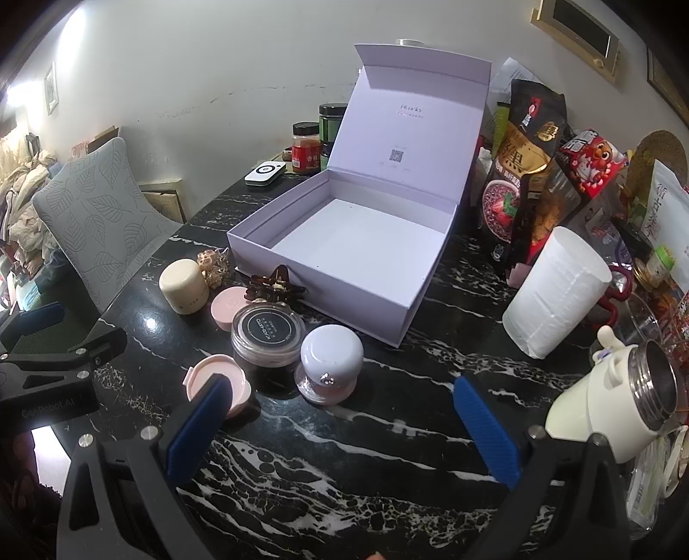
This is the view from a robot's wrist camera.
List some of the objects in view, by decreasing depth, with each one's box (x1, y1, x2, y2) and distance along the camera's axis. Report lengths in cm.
red lidded jar: [292, 122, 321, 174], 47.6 cm
lavender gift box: [228, 44, 490, 347], 37.0 cm
black food pouch: [508, 157, 581, 269], 26.3 cm
pink round compact: [211, 286, 249, 332], 26.0 cm
pink round compact: [183, 355, 251, 418], 20.9 cm
black food pouch: [477, 80, 566, 277], 20.5 cm
white paper roll: [503, 227, 611, 359], 17.2 cm

